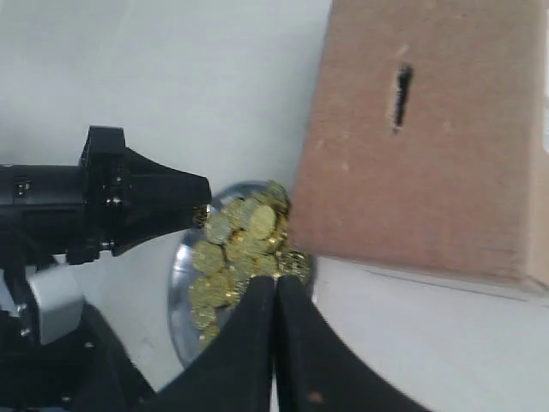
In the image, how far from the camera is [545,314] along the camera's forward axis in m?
0.26

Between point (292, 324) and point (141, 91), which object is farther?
point (141, 91)

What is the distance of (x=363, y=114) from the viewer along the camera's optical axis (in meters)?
0.26

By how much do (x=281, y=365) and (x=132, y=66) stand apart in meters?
0.77

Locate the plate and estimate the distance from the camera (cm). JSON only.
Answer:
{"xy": [180, 275], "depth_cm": 47.5}

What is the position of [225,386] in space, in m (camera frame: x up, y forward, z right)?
(-0.030, 0.066, -0.007)

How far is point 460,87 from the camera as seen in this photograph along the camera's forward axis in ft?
0.74

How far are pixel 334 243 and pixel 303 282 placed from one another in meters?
0.13

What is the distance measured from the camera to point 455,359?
285mm

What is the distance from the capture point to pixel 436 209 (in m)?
0.21

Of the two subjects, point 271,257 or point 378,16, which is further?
point 271,257

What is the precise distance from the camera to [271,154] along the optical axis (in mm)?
463

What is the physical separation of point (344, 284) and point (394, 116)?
16.4cm

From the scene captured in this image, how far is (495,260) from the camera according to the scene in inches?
7.40

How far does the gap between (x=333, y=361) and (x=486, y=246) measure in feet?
0.47

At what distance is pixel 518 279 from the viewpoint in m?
0.18

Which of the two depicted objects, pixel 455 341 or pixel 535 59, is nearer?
pixel 535 59

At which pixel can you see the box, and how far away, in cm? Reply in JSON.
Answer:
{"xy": [428, 154], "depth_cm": 22.6}

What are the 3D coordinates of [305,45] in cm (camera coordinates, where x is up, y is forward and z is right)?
(16.5, 48.1, 3.7)
